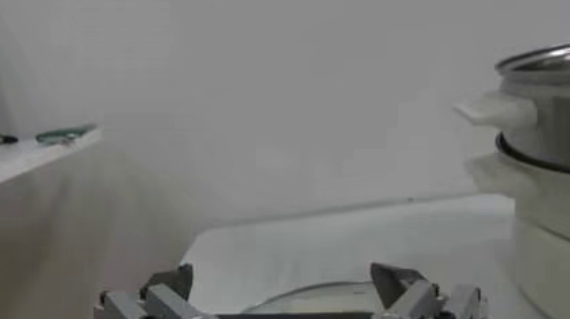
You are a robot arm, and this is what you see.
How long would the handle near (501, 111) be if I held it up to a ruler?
6.6 centimetres.
